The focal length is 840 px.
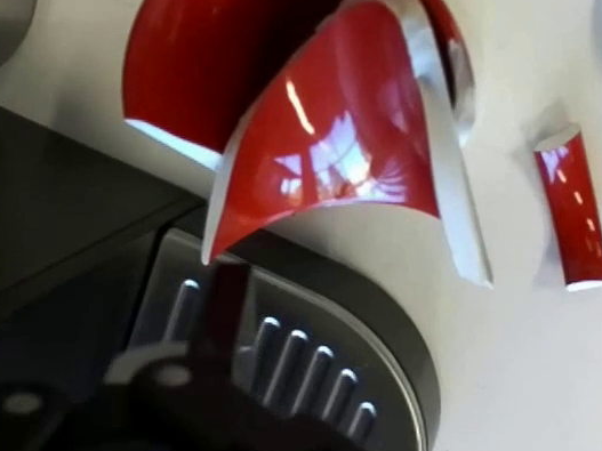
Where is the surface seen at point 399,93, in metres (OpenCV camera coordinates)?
(0.025, -0.034, 0.212)

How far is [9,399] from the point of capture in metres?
0.11

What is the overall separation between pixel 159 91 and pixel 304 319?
0.11 meters

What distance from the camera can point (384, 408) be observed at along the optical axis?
294 mm

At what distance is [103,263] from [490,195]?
140mm

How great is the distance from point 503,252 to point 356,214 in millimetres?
57

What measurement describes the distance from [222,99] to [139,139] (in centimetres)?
11.1

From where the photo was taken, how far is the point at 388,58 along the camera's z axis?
20.8 centimetres

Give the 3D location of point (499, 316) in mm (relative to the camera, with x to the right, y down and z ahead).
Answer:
(75, 34, 315)

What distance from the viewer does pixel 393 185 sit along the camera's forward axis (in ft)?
0.75

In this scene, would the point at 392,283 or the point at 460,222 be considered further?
the point at 392,283

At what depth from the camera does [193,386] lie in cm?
11.4

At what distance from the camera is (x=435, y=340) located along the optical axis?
0.33m

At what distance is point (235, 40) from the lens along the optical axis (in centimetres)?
23.9

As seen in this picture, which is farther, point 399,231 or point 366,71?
point 399,231

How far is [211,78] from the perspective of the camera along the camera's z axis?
0.781ft

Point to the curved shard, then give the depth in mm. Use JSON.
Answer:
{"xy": [330, 125], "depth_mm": 226}
